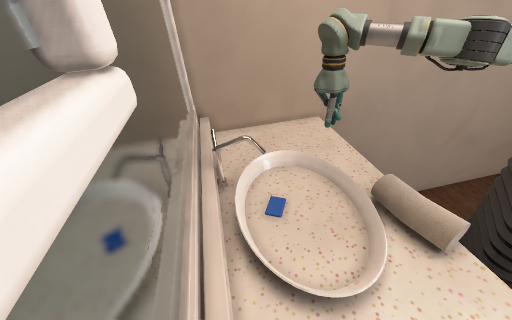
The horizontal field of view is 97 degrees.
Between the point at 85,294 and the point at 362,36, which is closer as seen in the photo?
the point at 85,294

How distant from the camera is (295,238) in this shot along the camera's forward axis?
70.0 cm

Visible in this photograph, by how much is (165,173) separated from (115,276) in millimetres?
260

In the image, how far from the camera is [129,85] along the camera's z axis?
13.4cm

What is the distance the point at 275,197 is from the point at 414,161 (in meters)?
1.577

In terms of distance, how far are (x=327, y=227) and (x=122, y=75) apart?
2.361 ft

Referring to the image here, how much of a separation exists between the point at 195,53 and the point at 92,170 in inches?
45.00

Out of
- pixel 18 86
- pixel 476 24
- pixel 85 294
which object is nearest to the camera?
pixel 18 86

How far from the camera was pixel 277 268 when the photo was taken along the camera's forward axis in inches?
24.61

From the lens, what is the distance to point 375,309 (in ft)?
1.734

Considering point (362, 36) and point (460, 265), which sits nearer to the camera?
point (362, 36)

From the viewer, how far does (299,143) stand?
1160 mm

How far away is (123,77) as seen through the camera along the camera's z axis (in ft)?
0.425

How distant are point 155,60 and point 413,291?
84.1 centimetres

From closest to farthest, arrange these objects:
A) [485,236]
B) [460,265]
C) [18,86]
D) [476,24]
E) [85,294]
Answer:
[18,86] → [85,294] → [476,24] → [460,265] → [485,236]

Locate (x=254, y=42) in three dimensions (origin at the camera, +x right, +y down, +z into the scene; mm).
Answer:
(-7, -573, 1108)

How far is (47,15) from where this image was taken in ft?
0.323

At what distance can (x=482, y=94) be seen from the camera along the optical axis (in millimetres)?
1602

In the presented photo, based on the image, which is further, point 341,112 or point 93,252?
point 341,112

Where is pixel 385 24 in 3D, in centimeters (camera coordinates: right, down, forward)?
(28.9, -30.2, 50.6)

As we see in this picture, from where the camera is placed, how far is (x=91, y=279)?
18.0 centimetres

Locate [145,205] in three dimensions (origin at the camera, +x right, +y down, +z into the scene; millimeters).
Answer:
(-156, 64, 320)

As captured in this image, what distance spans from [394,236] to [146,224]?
69.3cm
